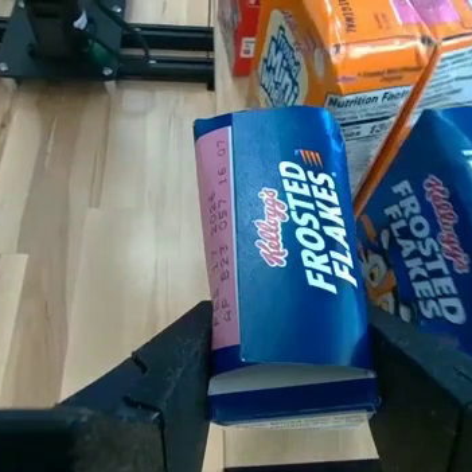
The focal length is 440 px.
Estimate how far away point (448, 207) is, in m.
0.122
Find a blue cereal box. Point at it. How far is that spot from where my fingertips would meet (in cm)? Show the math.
Where the fingertips would meet: pixel (289, 316), depth ≈ 10.9 cm
Blue cereal box: pixel (293, 378), depth ≈ 8.4 cm
Forward = object depth − fingertip depth = 8.4 − 10.9 = -2.5 cm
Right of the fingertips ≈ -0.2 cm
Down from the fingertips ≈ 0.8 cm
Distance = √(forward² + right² + down²) = √((-2.5)² + (-0.2)² + 0.8²) = 2.6 cm
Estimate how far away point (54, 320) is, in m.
0.357
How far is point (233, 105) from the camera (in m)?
0.289
